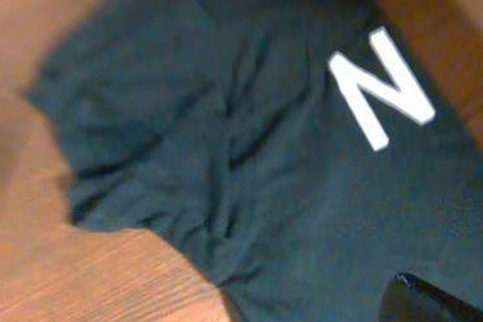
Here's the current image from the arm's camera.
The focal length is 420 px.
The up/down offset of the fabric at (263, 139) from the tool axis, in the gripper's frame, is 0.062 m down.
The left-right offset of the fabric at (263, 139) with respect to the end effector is 0.057 m to the right.
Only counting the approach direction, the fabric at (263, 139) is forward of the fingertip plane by 0.222 m.
